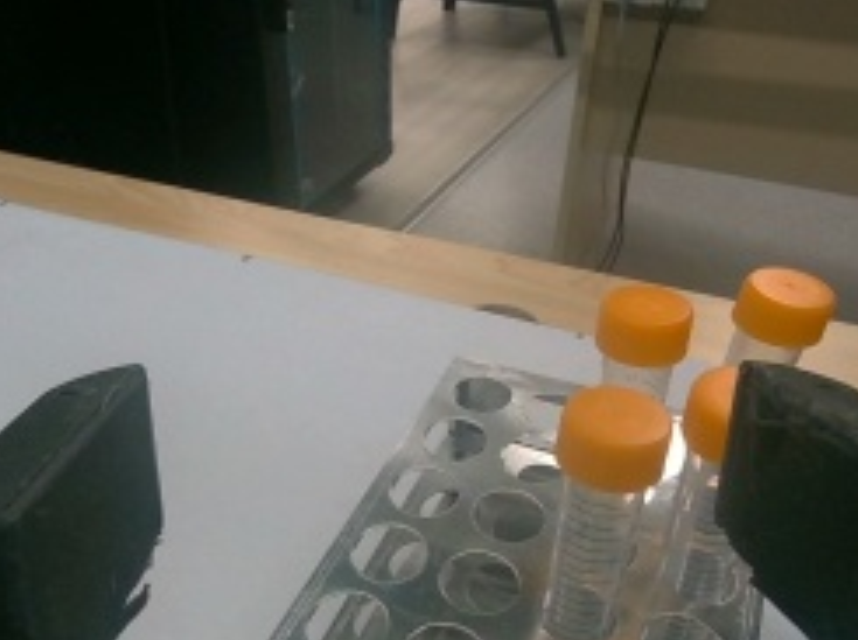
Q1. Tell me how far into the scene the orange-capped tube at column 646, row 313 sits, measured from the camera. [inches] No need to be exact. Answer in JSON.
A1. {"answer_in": 7}

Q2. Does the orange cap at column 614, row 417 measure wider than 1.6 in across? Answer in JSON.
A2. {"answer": false}

